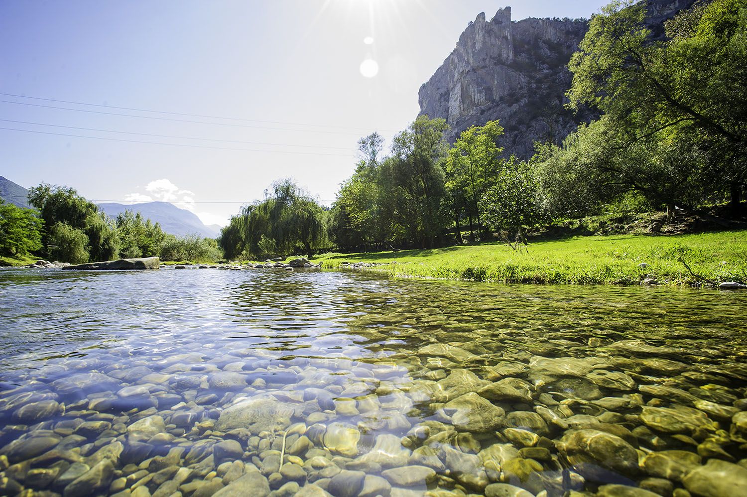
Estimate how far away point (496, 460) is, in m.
2.125
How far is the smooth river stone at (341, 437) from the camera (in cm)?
238.1
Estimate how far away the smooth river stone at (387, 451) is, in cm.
219.3
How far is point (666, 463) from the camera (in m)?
1.928
